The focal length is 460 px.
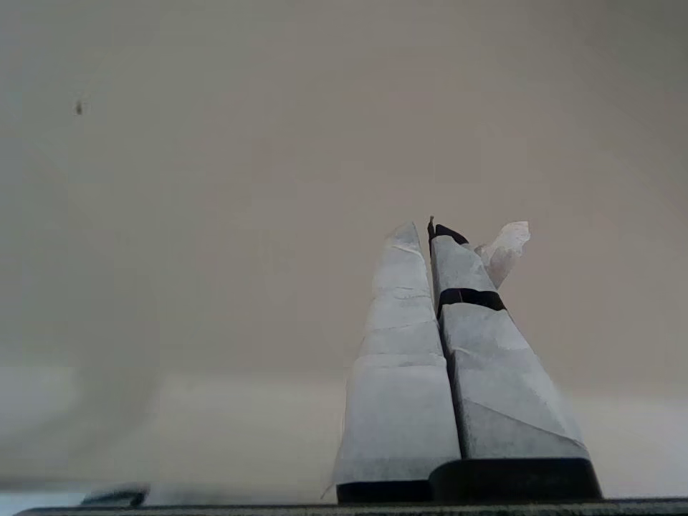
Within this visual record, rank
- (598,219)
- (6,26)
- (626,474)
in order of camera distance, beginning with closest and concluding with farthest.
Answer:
(626,474)
(598,219)
(6,26)

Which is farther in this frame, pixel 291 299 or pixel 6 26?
pixel 6 26

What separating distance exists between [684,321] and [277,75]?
0.843ft

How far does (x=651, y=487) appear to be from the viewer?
0.181 m

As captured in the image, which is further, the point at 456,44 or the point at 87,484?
the point at 456,44

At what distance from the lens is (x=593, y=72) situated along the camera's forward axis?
0.895ft

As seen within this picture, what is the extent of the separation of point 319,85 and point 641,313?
0.701ft

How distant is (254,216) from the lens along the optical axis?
24.0 cm

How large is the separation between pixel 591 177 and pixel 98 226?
259 millimetres

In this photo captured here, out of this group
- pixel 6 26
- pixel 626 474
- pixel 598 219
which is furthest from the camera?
pixel 6 26

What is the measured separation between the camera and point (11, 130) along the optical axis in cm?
26.7

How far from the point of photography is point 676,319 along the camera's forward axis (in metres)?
0.208

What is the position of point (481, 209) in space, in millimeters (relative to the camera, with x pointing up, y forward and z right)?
(26, 237, 73)

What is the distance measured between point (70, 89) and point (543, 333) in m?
0.289

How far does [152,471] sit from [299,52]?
0.772ft

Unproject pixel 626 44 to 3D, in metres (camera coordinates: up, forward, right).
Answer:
(0.140, 0.282, 0.184)

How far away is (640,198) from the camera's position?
0.236 m

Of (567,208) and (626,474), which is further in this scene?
(567,208)

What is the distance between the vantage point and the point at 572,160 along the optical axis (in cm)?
24.7

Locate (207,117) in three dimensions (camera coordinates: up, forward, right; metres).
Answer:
(0.079, 0.266, -0.075)

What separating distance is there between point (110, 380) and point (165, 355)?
24mm

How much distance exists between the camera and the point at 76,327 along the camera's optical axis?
8.69 inches

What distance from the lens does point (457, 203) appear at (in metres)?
0.238
